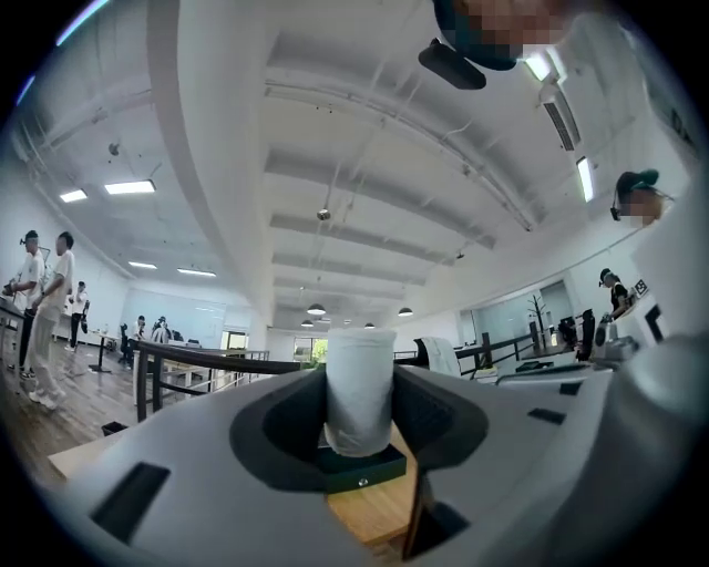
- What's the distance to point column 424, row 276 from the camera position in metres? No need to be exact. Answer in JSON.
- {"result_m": 5.8}
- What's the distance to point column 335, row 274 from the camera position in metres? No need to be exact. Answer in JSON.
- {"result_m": 5.3}
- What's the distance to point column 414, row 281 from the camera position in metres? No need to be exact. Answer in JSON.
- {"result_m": 5.8}
